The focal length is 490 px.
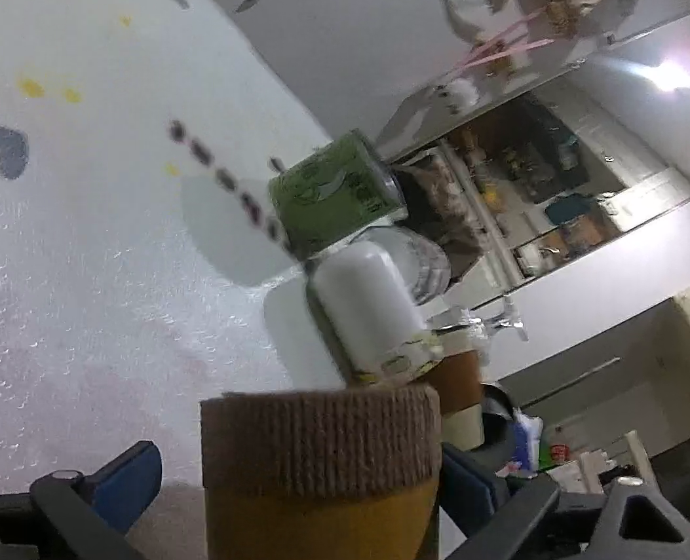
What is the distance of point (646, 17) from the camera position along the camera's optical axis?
105.1 centimetres

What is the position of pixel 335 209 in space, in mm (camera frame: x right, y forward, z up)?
(-7, 360, 52)

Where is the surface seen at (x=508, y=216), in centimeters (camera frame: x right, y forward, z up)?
(110.3, 316.4, 44.3)

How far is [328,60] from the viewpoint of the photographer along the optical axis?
115.1 cm

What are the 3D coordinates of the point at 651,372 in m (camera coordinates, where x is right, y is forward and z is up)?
(1.464, 1.955, -0.386)

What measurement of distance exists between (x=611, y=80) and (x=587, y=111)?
45.2cm

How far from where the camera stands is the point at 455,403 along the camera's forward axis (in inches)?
14.82

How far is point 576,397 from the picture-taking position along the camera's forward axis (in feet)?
6.594

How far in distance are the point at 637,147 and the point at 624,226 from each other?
675 mm

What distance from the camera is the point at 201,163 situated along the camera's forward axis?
0.300 metres

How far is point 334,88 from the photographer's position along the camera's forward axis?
3.945 ft

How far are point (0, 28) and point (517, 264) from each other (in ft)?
7.802

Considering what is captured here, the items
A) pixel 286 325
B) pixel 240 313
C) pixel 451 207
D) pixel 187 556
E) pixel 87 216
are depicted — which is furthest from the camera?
pixel 451 207

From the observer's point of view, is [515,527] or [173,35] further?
[173,35]

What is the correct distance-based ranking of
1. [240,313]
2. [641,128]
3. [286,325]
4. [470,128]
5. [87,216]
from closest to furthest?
[87,216]
[240,313]
[286,325]
[641,128]
[470,128]

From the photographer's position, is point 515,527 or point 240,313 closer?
point 515,527

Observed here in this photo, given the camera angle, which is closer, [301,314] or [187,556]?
[187,556]

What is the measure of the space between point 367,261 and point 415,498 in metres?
0.240

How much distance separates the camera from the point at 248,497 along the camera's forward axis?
98 mm

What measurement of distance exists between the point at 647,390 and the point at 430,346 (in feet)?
7.158

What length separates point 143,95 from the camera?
0.273 m

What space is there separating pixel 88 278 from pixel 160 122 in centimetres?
14.7

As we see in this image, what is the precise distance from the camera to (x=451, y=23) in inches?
43.14
